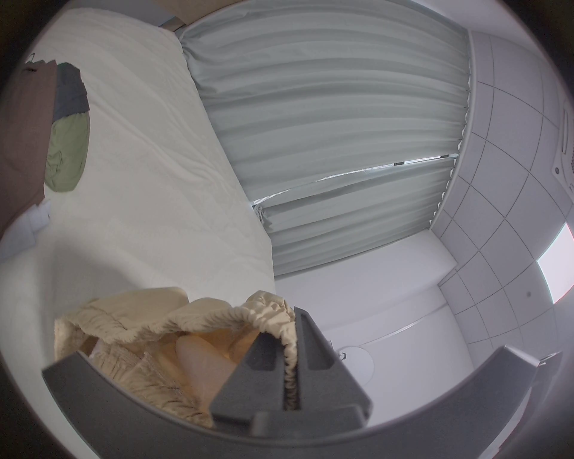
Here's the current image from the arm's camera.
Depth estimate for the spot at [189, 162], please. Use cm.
Its depth is about 53.5 cm.
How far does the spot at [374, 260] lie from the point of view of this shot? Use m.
It's 2.129 m away.
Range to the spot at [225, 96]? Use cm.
Approximately 76.6 cm.
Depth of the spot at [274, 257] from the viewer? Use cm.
Approximately 193.5 cm.
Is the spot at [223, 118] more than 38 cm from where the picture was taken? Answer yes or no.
yes
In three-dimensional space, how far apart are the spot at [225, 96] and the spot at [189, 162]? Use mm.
Best guess: 625 mm.
